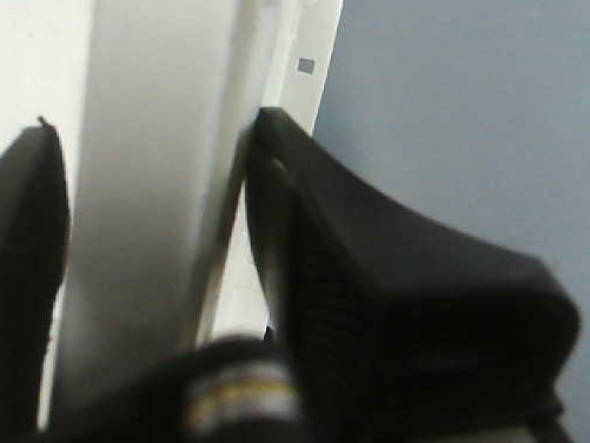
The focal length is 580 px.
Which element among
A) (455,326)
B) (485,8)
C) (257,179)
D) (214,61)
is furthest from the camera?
(485,8)

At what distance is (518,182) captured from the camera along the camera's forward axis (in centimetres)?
104.9

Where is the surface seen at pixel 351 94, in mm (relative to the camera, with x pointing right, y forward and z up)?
(100, 1015, 224)

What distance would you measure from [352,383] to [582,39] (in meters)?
1.050

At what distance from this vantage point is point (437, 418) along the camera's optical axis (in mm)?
65

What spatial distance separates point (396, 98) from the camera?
1.012 meters

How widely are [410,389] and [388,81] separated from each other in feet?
3.245

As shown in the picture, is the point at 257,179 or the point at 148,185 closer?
the point at 148,185

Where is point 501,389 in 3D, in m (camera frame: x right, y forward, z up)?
(0.023, 0.065, -0.018)

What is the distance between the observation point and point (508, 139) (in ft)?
3.392

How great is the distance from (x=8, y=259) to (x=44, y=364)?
28 mm

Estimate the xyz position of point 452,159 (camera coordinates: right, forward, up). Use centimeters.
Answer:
(27.6, 100.9, 10.8)

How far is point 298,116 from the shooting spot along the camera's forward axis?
1.096 feet

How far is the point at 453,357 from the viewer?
0.063 m

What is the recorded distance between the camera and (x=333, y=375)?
7.6 centimetres

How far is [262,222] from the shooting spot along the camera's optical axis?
112mm

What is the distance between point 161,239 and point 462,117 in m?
0.978

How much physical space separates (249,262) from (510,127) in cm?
81.9

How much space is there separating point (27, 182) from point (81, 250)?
0.015 meters

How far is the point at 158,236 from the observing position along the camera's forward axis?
90mm

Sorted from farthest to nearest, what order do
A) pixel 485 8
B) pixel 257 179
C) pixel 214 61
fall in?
pixel 485 8, pixel 257 179, pixel 214 61

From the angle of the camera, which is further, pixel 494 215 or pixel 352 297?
pixel 494 215

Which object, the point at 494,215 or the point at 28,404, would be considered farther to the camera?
the point at 494,215
